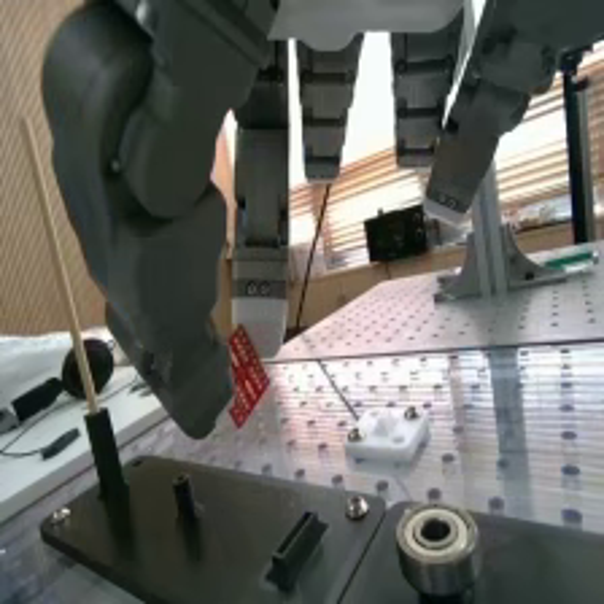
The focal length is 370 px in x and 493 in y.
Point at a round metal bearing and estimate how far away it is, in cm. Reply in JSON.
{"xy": [438, 546], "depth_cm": 10.7}
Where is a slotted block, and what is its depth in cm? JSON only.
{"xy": [297, 551], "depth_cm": 13.9}
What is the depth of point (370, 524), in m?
0.149
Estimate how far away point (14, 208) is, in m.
2.154
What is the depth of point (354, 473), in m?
0.195
